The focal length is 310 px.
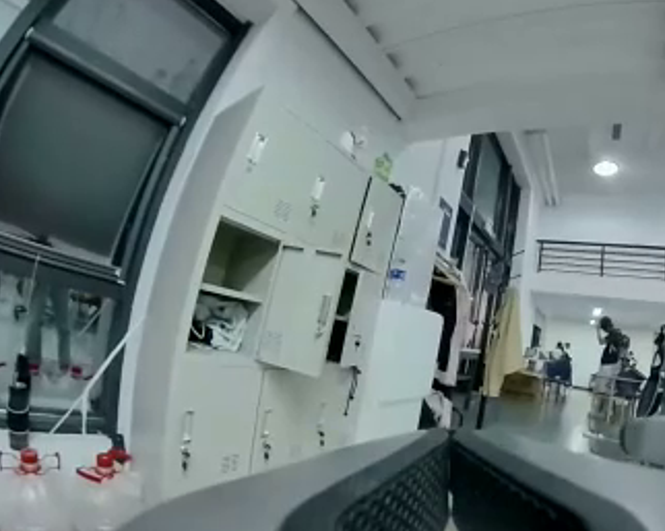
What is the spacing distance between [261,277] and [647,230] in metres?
7.075

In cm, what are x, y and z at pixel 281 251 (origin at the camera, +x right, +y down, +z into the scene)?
(-17.8, -5.1, 113.9)

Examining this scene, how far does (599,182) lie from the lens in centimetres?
473.4

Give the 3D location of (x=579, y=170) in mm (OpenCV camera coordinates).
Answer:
(4799, -2048, 4827)

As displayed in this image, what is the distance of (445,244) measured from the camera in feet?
9.581

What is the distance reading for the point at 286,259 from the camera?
44.40 inches

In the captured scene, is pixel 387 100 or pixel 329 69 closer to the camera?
pixel 329 69

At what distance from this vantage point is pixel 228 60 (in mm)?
1611

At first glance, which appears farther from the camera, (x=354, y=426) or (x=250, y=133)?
(x=354, y=426)

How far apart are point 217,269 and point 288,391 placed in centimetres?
59.0

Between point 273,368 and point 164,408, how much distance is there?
0.381 meters

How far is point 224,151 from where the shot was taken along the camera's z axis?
3.456ft

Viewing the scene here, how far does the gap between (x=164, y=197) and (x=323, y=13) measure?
4.235 feet

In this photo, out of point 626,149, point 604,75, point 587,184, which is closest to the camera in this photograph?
point 604,75

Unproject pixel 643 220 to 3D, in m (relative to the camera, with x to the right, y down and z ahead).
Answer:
(6.103, -1.043, 4.214)

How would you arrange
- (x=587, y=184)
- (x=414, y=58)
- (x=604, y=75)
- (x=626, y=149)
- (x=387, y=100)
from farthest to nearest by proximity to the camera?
1. (x=587, y=184)
2. (x=626, y=149)
3. (x=387, y=100)
4. (x=414, y=58)
5. (x=604, y=75)

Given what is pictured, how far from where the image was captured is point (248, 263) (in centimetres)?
130.3

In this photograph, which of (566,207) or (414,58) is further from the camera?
(566,207)

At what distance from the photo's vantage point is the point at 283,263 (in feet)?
3.700

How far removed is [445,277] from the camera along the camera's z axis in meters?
2.374

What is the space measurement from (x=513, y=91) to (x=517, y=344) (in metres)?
1.817

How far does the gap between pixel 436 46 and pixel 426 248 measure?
1.314 metres

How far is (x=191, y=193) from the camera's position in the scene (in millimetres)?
1162
